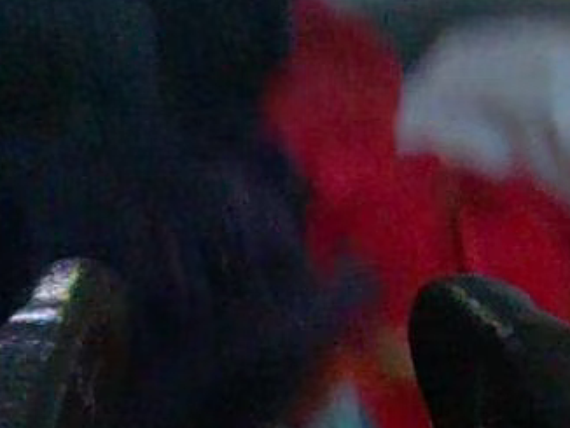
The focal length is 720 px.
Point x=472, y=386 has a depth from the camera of 8 centimeters.
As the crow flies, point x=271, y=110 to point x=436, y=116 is 7 centimeters.
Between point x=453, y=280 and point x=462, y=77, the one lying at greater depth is point x=462, y=77.
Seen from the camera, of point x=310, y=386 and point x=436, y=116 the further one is point x=436, y=116.
